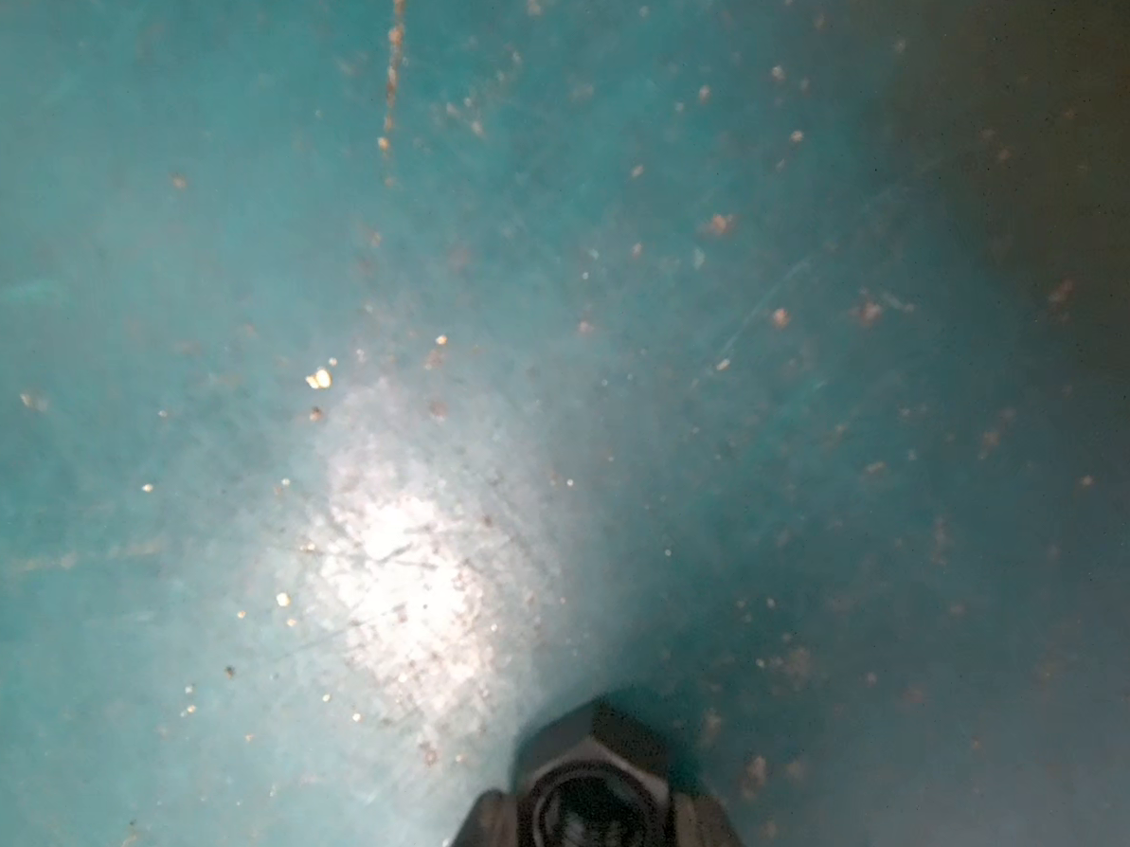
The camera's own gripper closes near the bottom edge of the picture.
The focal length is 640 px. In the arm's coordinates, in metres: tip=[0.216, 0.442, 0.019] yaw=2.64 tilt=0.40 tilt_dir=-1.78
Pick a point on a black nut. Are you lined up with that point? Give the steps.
Black nut: at (591, 843)
Going straight down, the gripper lands at: (582, 835)
Offset right in the picture ≈ 0.002 m
Offset up in the picture ≈ 0.002 m
Picture right, in the arm's axes = (cos(yaw), sin(yaw)) = (cos(2.64), sin(2.64)) = (-0.877, 0.481)
Picture up, in the arm's axes = (-sin(yaw), cos(yaw)) = (-0.481, -0.877)
Move = offset right × picture right + offset up × picture up = 0.002 × (-0.877, 0.481) + 0.002 × (-0.481, -0.877) = (-0.003, -0.001) m
New position = tip + move = (0.216, 0.442) + (-0.003, -0.001) = (0.213, 0.441) m
Distance to move = √((-0.003)² + (-0.001)²) = 0.003 m
Lined up (within 0.02 m)? 0.003 < 0.02, so yes
